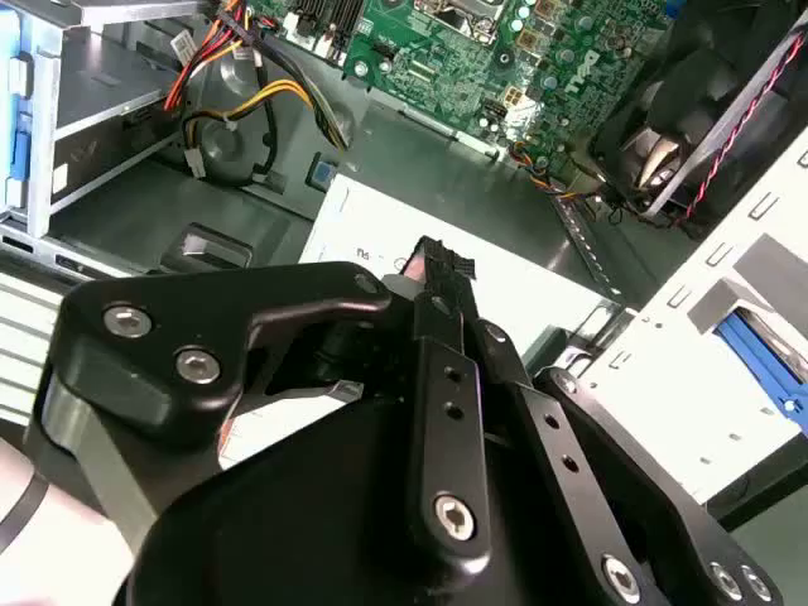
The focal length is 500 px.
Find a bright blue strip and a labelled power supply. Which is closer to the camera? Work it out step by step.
Bright blue strip: at (756, 360), depth ≈ 32.5 cm
Labelled power supply: at (530, 284), depth ≈ 22.1 cm
Depths: 22.1 < 32.5
Closer: labelled power supply
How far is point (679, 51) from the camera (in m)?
0.23
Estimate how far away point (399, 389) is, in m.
0.10
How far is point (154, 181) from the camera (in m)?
0.32
